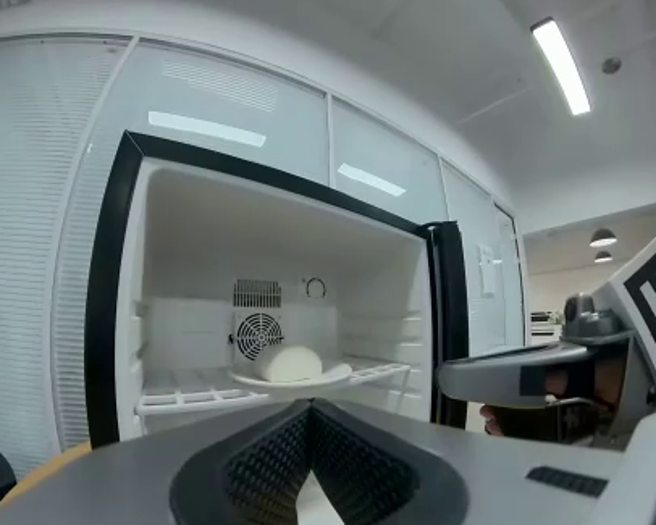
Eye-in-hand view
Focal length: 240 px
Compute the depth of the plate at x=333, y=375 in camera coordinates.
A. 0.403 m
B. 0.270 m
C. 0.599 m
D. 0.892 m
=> B
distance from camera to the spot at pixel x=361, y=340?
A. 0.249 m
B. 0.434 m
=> B
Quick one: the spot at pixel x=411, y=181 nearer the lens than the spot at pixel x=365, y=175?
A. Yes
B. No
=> B
